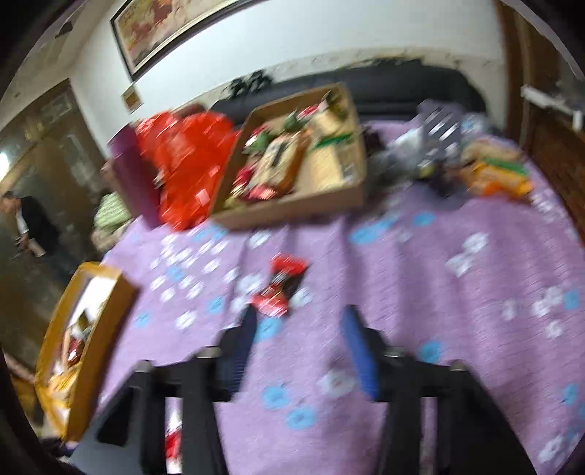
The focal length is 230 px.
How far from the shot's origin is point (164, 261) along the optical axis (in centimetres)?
31.7

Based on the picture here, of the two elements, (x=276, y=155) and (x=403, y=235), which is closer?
(x=403, y=235)

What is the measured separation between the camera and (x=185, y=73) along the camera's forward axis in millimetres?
1259

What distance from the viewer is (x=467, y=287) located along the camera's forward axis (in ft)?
0.539

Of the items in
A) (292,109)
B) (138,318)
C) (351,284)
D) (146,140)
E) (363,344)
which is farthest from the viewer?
(292,109)

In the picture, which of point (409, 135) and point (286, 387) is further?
point (409, 135)

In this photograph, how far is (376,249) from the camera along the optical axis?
0.218 metres

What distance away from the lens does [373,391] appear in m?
0.064

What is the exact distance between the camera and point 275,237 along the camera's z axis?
272 millimetres

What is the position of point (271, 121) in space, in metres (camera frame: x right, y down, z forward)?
(-0.057, -0.277, 0.421)

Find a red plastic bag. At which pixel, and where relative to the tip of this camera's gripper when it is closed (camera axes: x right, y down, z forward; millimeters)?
(183,161), offset (-187, -183, 181)

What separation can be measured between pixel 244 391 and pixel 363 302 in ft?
0.431

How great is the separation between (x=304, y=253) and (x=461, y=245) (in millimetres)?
175

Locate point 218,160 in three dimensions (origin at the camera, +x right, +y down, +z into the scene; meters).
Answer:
(-0.131, -0.150, 0.332)

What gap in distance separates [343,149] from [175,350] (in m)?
0.321

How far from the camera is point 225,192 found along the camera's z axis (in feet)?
1.057

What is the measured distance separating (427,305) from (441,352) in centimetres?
4.4

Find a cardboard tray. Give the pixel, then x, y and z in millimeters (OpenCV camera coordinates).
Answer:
[293,208], at (-6, -48, 251)

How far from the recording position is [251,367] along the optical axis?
179 millimetres
